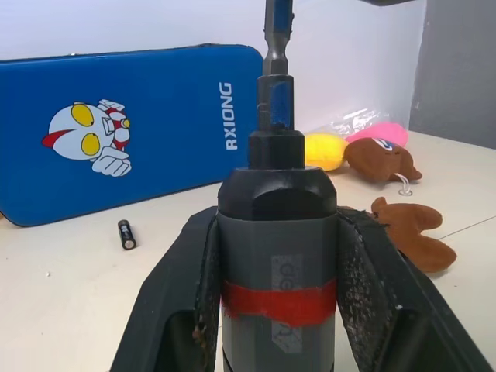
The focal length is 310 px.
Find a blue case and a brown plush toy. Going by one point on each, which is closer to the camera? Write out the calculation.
Blue case: pixel (114, 129), depth ~ 38.4 cm
Brown plush toy: pixel (404, 220), depth ~ 25.7 cm
Depths: 25.7 < 38.4
Answer: brown plush toy
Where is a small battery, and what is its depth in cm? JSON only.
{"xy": [128, 240], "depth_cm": 32.1}
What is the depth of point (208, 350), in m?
0.065
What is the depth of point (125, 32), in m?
0.477
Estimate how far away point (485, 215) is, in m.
0.337
